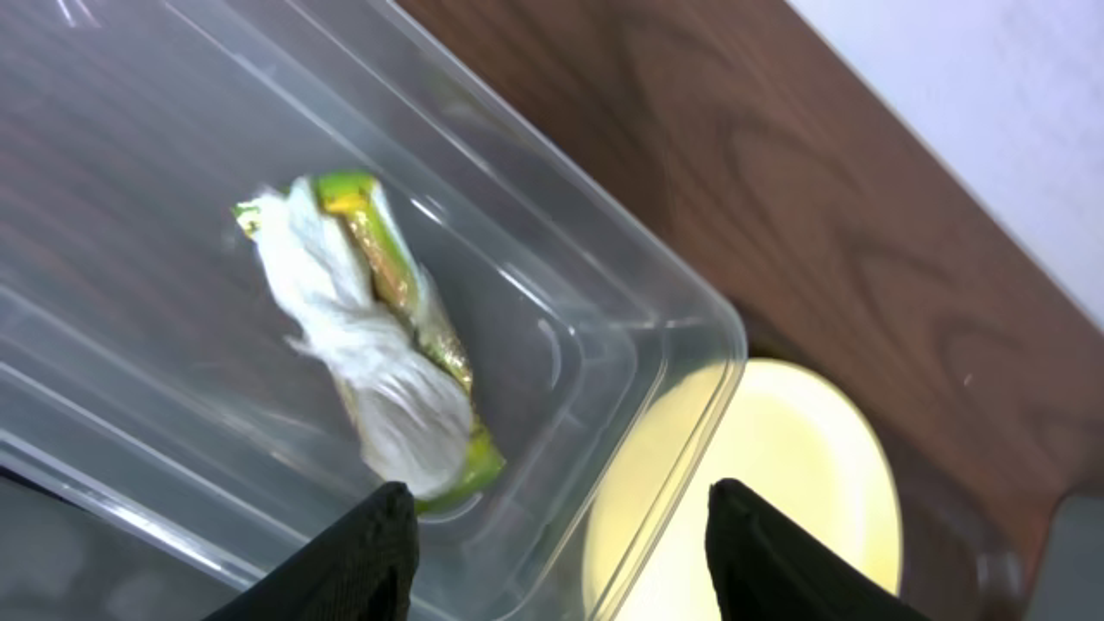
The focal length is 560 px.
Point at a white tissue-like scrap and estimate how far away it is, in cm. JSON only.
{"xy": [411, 407], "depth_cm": 20.6}
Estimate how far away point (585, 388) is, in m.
0.26
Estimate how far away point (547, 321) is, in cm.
25.9
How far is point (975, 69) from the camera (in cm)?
31.0
